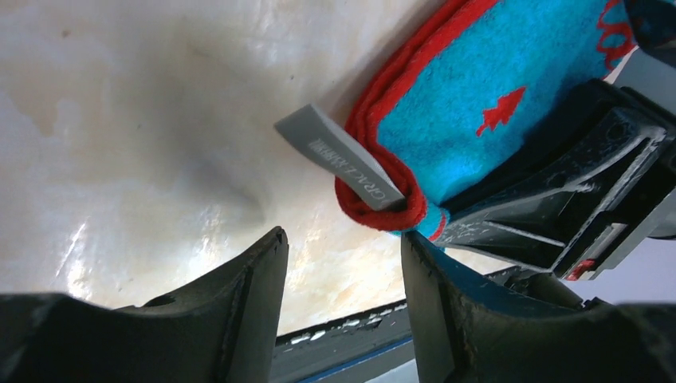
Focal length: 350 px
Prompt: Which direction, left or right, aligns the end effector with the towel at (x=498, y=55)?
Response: Right!

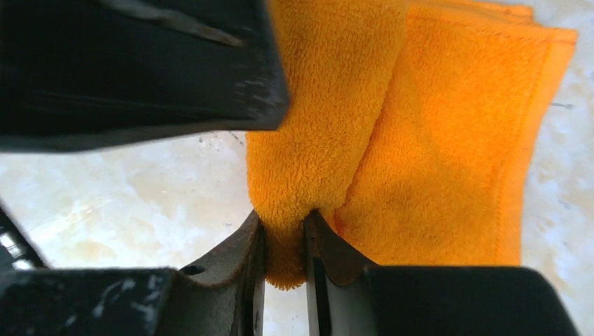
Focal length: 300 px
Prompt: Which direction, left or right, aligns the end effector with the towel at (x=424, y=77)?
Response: Right!

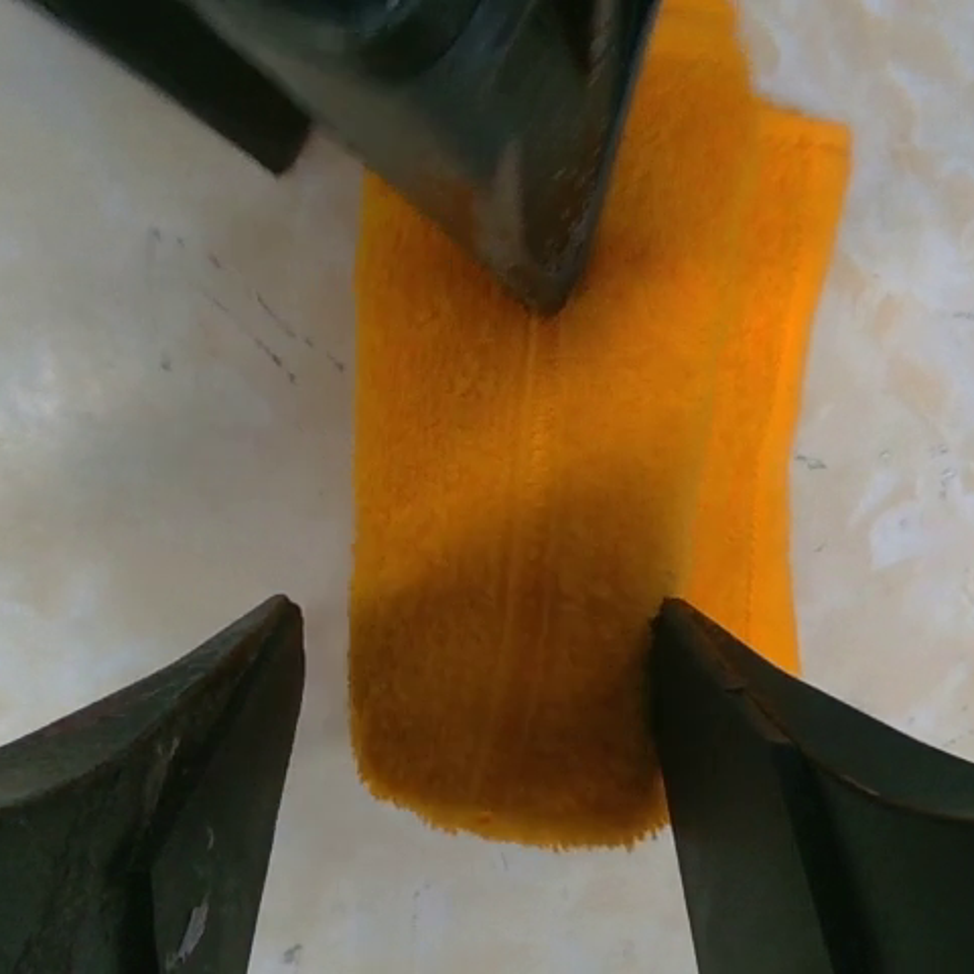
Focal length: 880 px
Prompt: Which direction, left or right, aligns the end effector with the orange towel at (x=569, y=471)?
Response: Right!

